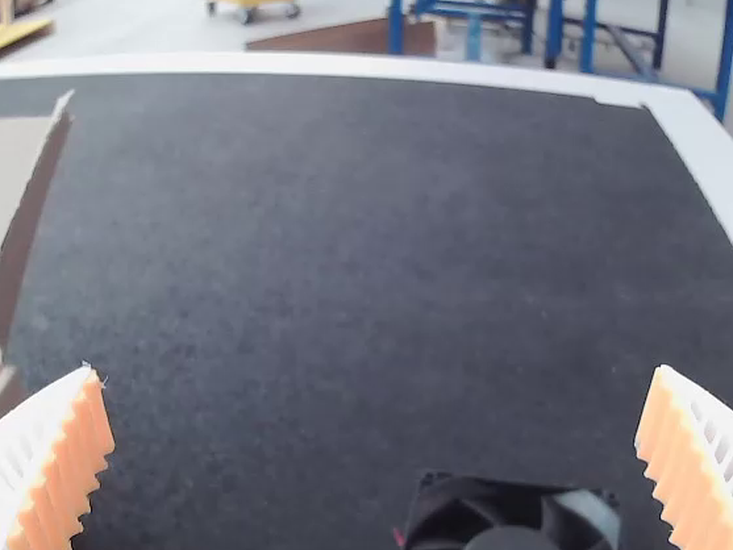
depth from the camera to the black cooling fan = 27.6 cm
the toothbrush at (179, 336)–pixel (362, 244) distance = toothbrush not visible
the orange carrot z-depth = not in view
